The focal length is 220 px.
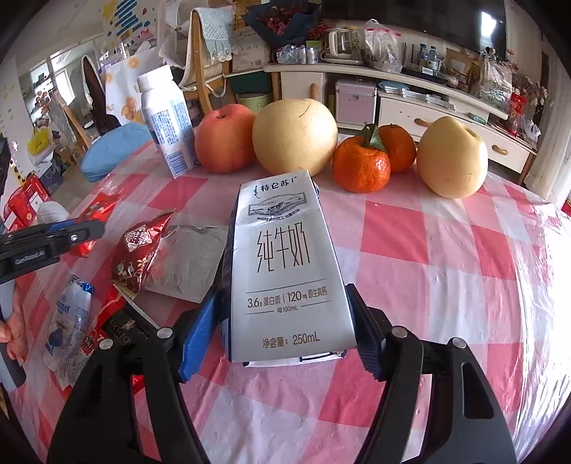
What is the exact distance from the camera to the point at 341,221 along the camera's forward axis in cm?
16.8

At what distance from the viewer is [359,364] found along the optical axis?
0.099 meters

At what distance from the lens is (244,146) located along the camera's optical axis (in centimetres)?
20.1

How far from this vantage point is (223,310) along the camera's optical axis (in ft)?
0.336

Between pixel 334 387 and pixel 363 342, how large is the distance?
1.56 inches

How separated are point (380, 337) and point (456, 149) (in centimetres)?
17.2

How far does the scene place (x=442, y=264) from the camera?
13.0 cm

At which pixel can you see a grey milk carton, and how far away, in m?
(286, 271), 0.105 m

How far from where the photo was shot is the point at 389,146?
6.97 inches

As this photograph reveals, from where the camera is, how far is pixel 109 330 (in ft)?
0.329

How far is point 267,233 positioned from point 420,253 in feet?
0.373

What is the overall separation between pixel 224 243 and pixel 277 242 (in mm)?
50

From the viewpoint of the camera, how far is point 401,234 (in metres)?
0.152

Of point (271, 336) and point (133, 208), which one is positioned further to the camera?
point (133, 208)

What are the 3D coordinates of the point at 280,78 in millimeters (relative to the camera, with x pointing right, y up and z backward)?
(-7, 863, -1005)

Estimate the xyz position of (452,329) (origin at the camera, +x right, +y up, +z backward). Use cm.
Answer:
(11.0, -6.2, -9.8)

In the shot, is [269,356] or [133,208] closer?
[269,356]

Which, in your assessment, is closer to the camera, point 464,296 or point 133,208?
point 464,296
